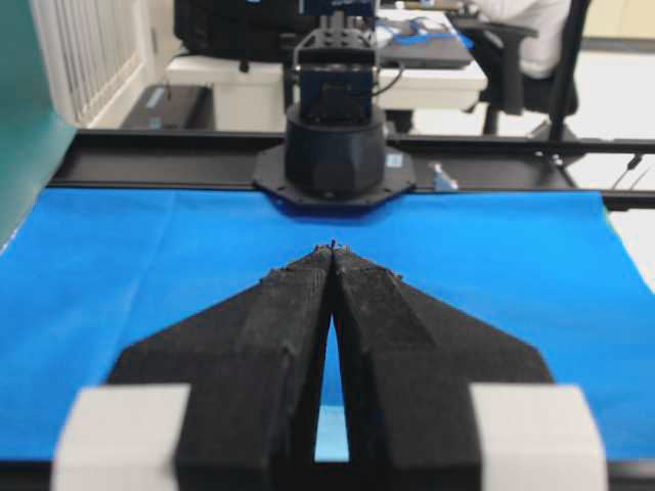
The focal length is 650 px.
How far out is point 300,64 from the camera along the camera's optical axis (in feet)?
2.382

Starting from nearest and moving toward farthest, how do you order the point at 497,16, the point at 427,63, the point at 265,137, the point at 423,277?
the point at 423,277, the point at 265,137, the point at 427,63, the point at 497,16

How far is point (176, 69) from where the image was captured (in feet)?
4.984

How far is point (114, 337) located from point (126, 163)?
1.242ft

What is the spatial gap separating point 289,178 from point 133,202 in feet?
0.640

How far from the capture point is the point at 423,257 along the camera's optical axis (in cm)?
69.3

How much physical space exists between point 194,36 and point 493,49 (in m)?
0.866

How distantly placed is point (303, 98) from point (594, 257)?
363mm

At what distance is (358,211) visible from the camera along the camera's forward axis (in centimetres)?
78.0

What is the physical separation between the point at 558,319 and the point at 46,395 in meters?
0.452

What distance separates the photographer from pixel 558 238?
72.1cm

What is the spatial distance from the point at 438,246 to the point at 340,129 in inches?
6.85

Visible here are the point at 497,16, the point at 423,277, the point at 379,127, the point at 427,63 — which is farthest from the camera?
the point at 497,16

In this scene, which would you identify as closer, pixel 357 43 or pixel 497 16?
pixel 357 43

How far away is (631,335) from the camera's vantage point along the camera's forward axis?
0.583 metres

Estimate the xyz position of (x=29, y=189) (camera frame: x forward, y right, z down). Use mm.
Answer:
(806, -355, -64)

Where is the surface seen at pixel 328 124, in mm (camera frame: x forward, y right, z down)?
(758, 14, -136)

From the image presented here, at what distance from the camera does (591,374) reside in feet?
1.772

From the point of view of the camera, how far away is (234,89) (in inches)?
60.36

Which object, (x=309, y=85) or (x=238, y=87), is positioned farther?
(x=238, y=87)

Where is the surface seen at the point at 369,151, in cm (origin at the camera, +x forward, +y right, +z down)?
(77.4, 6.4, -10.6)

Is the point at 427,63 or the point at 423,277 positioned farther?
the point at 427,63

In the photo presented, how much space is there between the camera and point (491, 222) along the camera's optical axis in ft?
2.469
